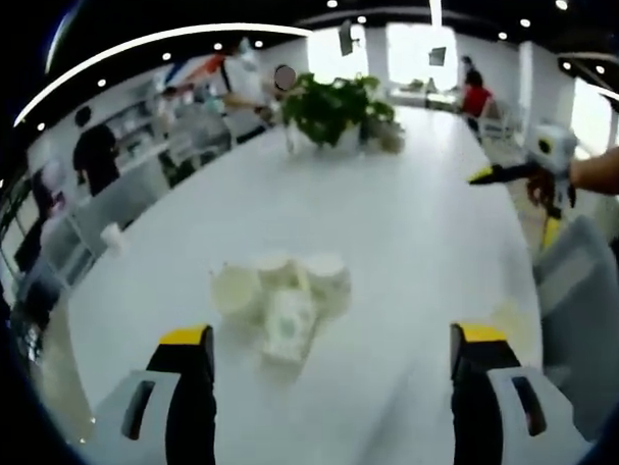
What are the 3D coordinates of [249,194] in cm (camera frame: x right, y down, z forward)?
(-17.7, -11.1, 61.5)

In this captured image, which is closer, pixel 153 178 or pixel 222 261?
pixel 222 261

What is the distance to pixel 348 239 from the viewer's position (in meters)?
0.411

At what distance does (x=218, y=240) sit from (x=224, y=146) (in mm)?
1541

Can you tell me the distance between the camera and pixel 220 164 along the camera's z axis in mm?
887

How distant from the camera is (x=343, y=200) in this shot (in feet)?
1.686

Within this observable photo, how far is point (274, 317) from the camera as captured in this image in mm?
240

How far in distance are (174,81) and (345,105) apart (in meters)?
5.302

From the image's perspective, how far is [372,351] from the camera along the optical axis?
0.244 m

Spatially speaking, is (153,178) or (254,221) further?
(153,178)

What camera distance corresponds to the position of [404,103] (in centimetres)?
253.3

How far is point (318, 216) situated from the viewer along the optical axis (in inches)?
18.83

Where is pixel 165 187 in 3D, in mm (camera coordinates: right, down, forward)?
(-1731, -538, 2147)

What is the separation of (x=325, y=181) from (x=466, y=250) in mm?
407

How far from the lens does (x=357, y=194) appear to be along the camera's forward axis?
1.726 ft

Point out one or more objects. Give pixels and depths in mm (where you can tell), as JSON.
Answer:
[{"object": "potted plant", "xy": [330, 107], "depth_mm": 547}, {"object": "single cup", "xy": [514, 316]}, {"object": "white table", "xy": [387, 240], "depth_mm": 390}]

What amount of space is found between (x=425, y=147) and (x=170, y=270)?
950mm

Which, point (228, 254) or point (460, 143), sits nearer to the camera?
point (228, 254)
